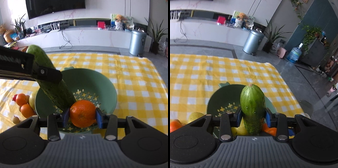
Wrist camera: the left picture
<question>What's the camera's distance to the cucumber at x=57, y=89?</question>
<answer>14.7 centimeters, roughly.</answer>
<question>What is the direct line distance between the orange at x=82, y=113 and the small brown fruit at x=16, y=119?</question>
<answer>Roughly 25.4 centimeters in a straight line.</answer>
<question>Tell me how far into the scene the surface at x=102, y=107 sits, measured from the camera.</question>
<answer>It's roughly 27.1 centimeters from the lens.</answer>
